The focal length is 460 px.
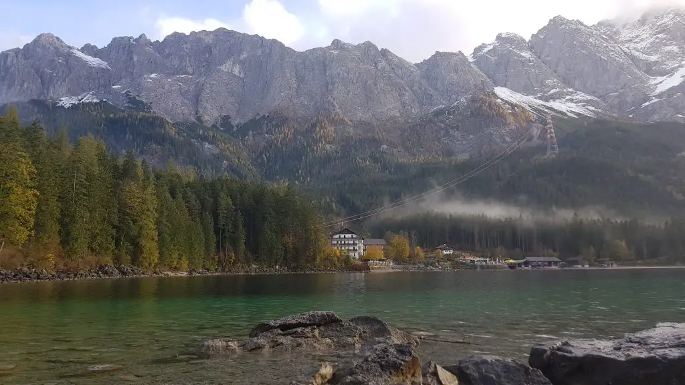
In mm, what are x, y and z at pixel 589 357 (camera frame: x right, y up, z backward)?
(8112, -5412, -14977)

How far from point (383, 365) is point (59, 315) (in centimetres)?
2940

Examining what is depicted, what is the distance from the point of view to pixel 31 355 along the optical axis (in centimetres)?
2023

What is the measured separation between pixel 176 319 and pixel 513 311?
2884 centimetres

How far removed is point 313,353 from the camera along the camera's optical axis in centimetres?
2261

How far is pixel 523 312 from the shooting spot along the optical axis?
40156mm

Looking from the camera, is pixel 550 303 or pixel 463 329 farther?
pixel 550 303

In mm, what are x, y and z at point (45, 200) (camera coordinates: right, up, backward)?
(-48299, -1358, -74125)

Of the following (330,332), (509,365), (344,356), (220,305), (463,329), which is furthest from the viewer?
(220,305)

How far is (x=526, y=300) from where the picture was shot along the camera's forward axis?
2074 inches

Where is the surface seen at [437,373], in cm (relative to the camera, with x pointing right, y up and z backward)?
(330, -627, -1580)

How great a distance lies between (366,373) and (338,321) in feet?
39.3

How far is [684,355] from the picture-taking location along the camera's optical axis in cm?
1357

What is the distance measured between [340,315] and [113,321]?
16774 mm

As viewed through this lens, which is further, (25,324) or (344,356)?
(25,324)

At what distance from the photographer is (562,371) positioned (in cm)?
1528

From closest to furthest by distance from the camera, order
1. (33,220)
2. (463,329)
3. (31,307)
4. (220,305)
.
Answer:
(463,329)
(31,307)
(220,305)
(33,220)

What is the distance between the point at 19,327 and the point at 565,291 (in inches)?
2602

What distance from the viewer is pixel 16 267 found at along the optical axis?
69.9 metres

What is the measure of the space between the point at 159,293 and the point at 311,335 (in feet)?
124

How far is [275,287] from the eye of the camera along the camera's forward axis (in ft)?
234

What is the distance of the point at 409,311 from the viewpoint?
41.8m

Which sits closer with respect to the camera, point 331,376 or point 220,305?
point 331,376
